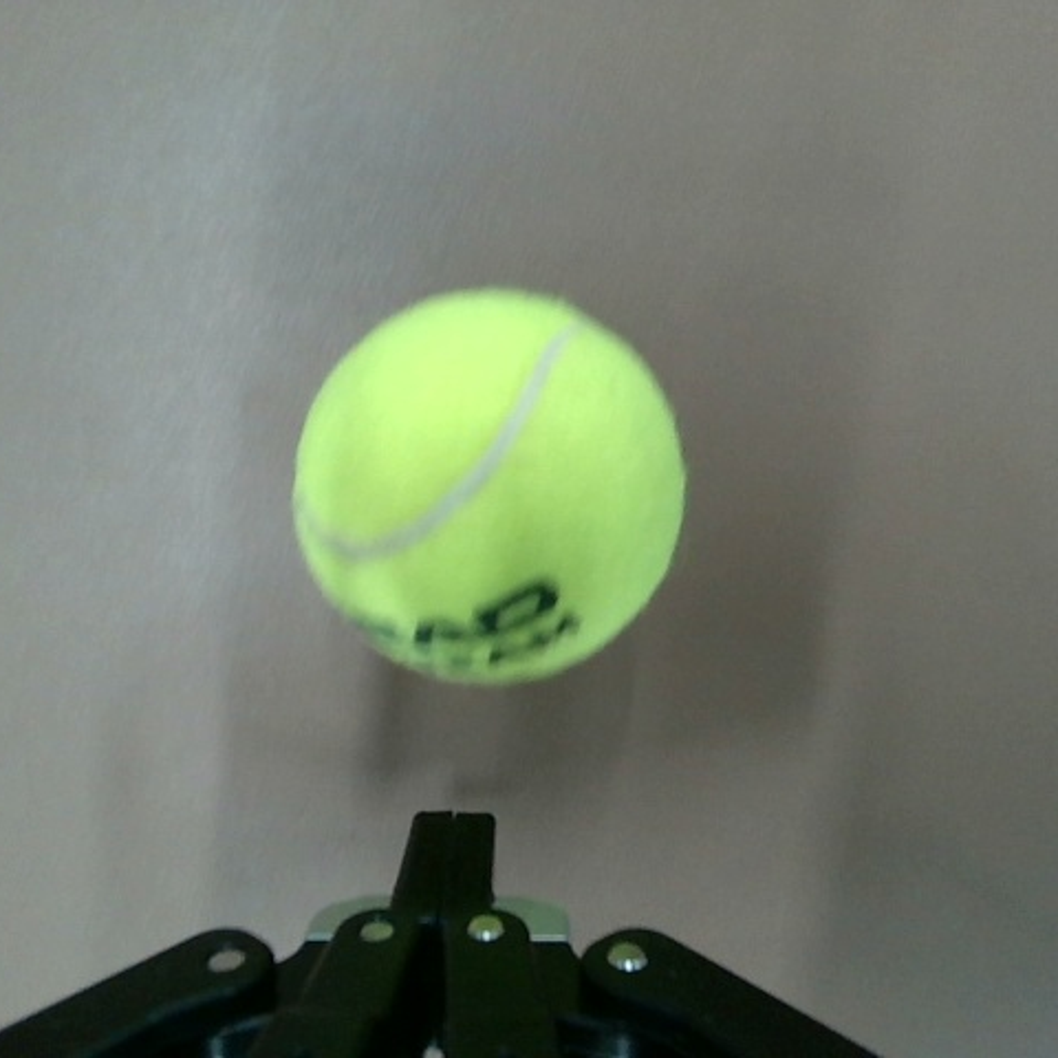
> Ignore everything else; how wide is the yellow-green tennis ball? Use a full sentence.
A gripper closing on the yellow-green tennis ball needs an opening of about 0.062 metres.
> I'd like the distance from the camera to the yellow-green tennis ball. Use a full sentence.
The range from the camera to the yellow-green tennis ball is 0.121 metres.
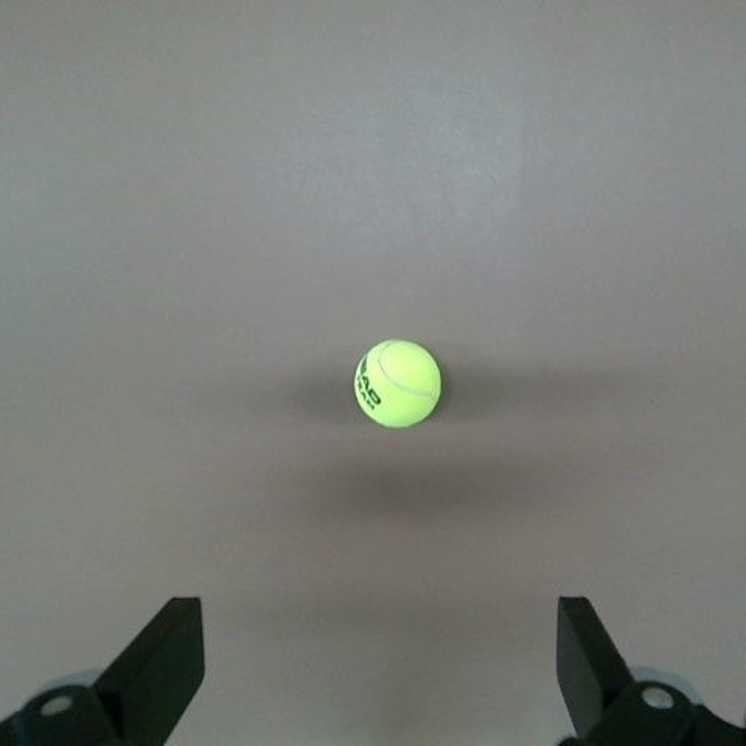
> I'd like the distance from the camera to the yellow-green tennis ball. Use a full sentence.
The range from the camera to the yellow-green tennis ball is 0.435 metres.
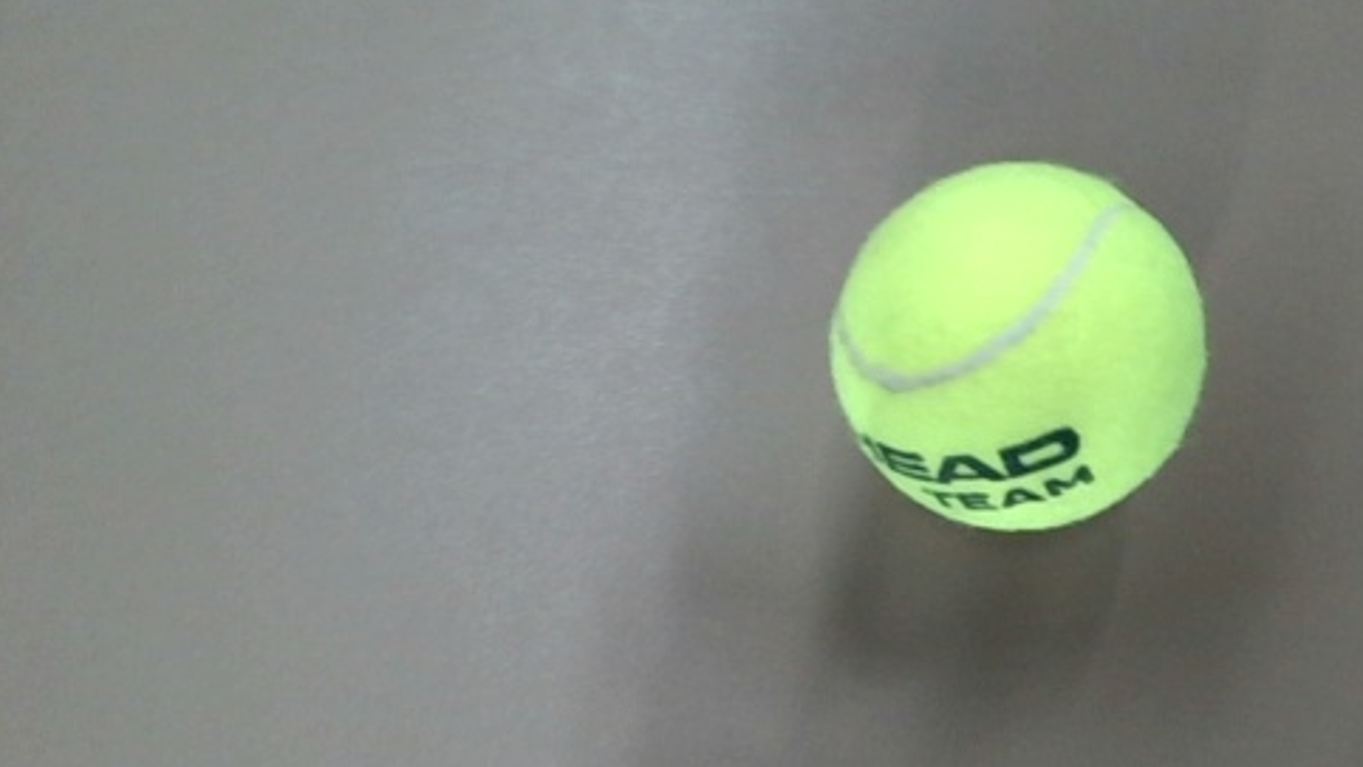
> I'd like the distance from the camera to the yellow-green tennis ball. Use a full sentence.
The range from the camera to the yellow-green tennis ball is 0.173 metres.
